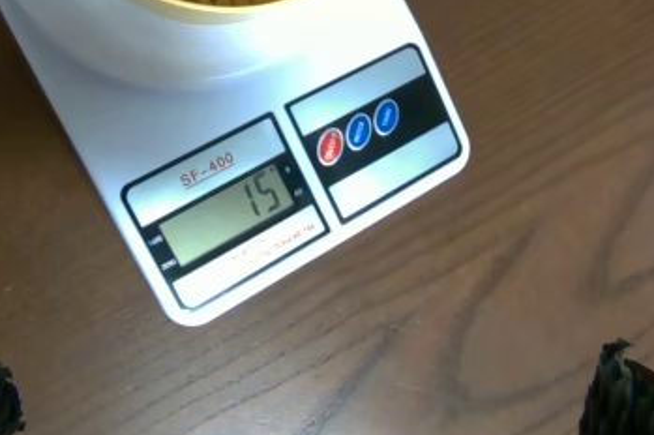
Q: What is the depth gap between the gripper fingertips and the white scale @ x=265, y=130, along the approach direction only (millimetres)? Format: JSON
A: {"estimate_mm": 157}
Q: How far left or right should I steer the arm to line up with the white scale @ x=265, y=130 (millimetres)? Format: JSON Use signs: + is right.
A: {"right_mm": -16}
